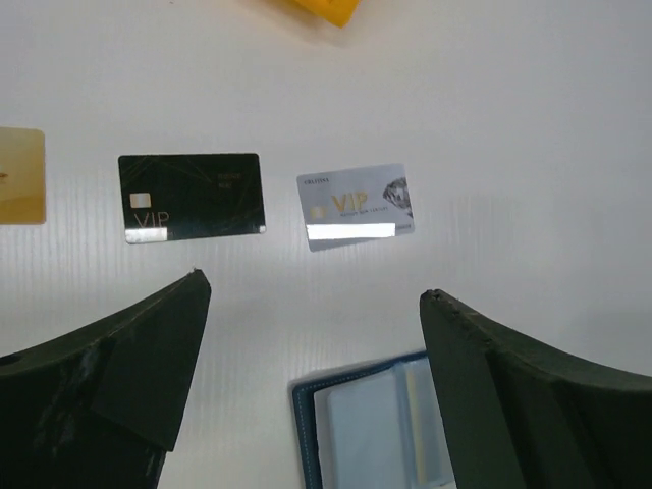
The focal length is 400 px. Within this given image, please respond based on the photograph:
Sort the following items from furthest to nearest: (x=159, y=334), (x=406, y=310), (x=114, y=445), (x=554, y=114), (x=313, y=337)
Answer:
(x=554, y=114) > (x=406, y=310) > (x=313, y=337) > (x=159, y=334) > (x=114, y=445)

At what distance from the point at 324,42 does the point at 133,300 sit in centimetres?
21.8

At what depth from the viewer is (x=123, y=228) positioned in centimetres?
23.7

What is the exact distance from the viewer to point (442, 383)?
0.405 ft

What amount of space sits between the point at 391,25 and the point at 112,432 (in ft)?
1.046

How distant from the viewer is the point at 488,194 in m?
0.331

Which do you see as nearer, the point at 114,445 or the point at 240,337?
the point at 114,445

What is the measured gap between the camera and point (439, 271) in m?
0.312

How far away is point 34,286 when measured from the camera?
0.221 metres

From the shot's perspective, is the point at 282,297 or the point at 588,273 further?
the point at 588,273

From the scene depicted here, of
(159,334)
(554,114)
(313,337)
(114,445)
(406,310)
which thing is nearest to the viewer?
(114,445)

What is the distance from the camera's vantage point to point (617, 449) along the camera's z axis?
0.177ft

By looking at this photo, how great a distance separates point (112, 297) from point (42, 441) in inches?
7.17

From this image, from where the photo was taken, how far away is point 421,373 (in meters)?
0.294

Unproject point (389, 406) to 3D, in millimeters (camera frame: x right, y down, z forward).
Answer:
(44, 113, 284)

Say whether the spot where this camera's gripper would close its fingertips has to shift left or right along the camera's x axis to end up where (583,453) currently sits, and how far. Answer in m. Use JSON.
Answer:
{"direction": "right", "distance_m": 0.044}

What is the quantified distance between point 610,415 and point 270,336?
0.750 ft

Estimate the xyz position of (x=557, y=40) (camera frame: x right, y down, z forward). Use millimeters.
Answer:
(213, -194, 366)

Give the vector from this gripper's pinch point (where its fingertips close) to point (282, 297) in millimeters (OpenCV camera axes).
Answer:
(-25, 14, 120)

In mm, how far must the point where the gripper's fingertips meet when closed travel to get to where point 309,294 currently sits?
127

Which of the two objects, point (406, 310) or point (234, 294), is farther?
point (406, 310)

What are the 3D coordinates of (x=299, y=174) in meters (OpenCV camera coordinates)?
(-0.020, -0.052, 0.276)

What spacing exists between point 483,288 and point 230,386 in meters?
0.210

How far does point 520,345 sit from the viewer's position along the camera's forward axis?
0.089 metres

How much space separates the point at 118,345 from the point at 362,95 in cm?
25.4

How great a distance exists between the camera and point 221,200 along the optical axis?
0.257m

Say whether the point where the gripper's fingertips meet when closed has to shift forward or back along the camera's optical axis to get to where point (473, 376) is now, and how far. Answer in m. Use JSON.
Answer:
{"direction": "back", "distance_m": 0.050}
